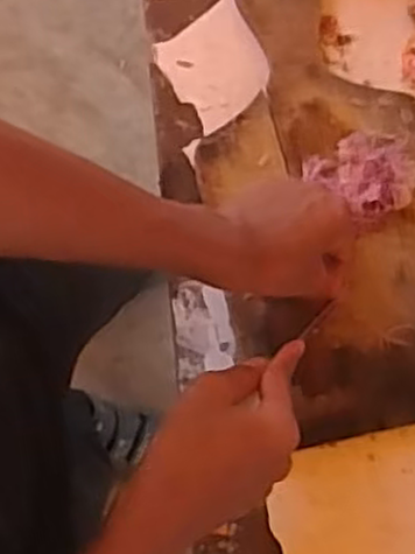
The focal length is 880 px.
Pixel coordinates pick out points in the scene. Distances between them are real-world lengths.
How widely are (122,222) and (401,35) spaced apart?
32.8 cm

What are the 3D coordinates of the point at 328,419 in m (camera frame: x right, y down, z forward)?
(0.082, 0.096, 0.597)

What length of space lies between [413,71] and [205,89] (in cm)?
15.3

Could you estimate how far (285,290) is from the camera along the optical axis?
0.520 meters

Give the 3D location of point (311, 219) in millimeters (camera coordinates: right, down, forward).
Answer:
(62, -34, 525)

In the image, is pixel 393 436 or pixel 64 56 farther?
pixel 64 56

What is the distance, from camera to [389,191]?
601 mm

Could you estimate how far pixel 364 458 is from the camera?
0.605 metres

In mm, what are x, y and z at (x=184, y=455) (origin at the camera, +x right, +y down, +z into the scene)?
(-12, 95, 468)

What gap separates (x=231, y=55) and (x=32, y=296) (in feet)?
0.851

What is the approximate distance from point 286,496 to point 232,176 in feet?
0.731

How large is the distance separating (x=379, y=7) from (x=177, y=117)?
0.557ft

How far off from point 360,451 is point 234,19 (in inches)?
12.73

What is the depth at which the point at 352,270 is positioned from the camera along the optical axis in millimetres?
612

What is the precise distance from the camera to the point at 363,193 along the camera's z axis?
60.6cm

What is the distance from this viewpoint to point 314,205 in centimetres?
53.5

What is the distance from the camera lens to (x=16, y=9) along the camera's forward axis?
1444 millimetres

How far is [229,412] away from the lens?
19.46 inches

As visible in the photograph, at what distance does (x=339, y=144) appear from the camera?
0.611 m
